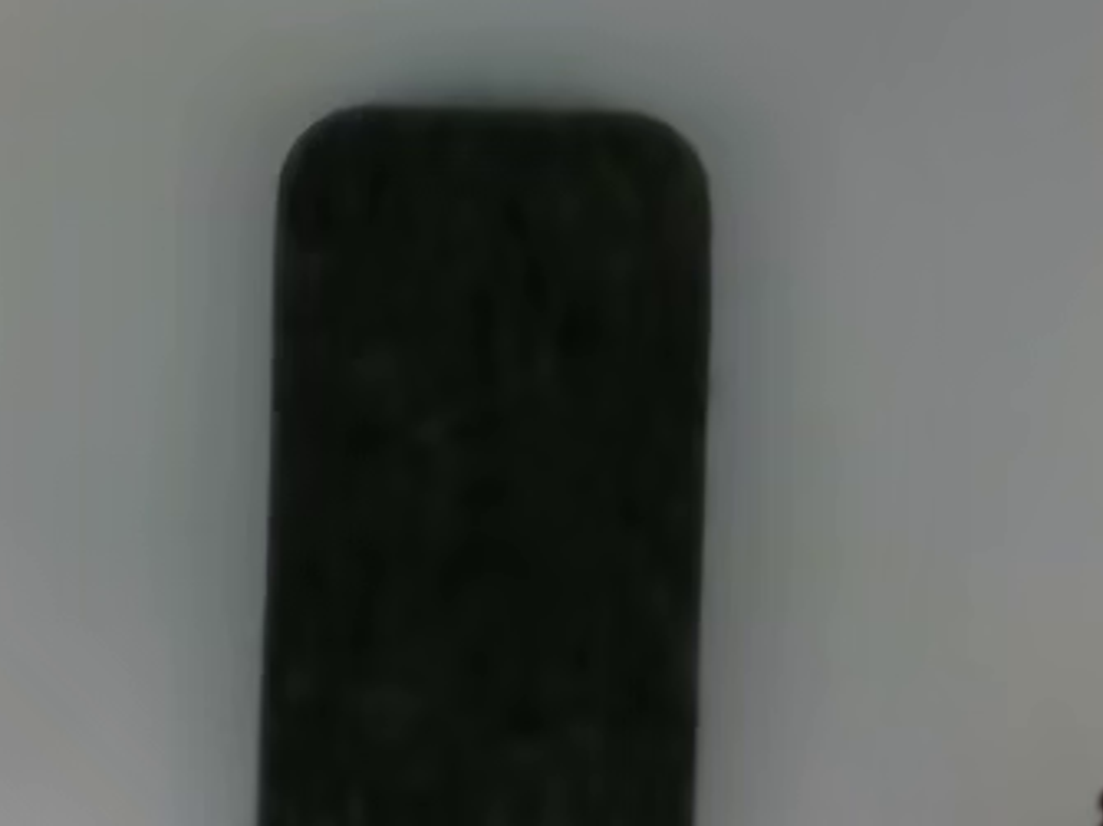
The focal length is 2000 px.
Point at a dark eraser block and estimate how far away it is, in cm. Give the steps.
Pixel: (488, 274)
Opposite edges: (272, 589), (697, 602)
Span in pixels = √((697 - 272)² + (602 - 589)²) = 425 px
True span ≈ 5.3 cm
Distance = focal length × true span / span in pixels = 2000 × 5.3 / 425 = 24.9 cm
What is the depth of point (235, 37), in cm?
26.4
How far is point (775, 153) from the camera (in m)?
0.26
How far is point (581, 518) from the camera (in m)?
0.25
